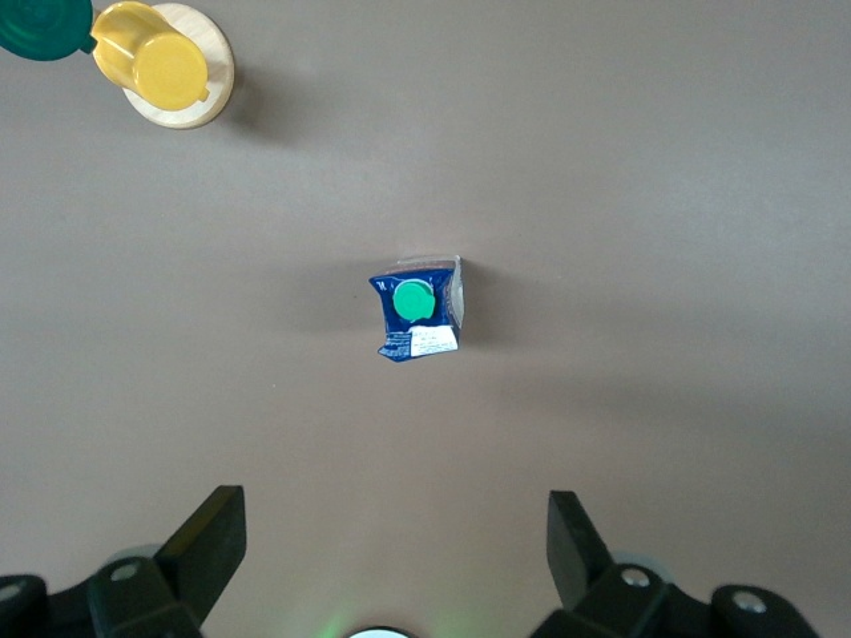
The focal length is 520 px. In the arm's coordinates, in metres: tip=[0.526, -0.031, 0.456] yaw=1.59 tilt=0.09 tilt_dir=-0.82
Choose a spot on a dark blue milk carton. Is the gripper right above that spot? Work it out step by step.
Dark blue milk carton: pixel (420, 291)
Where the gripper would land: (437, 355)
Error right in the image ≈ -0.012 m
Error up in the image ≈ 0.052 m
Image right, in the arm's axes = (cos(yaw), sin(yaw)) = (cos(1.59), sin(1.59)) = (-0.019, 1.000)
Image up, in the arm's axes = (-sin(yaw), cos(yaw)) = (-1.000, -0.019)
Move = error right · image right + error up · image up = -0.012 · (-0.019, 1.000) + 0.052 · (-1.000, -0.019) = (-0.052, -0.013) m
Target = tip + move = (0.526, -0.031) + (-0.052, -0.013) = (0.474, -0.044) m
Distance to move = √((-0.052)² + (-0.013)²) = 0.054 m
Lined up (within 0.02 m)? 0.054 ≥ 0.02, so no
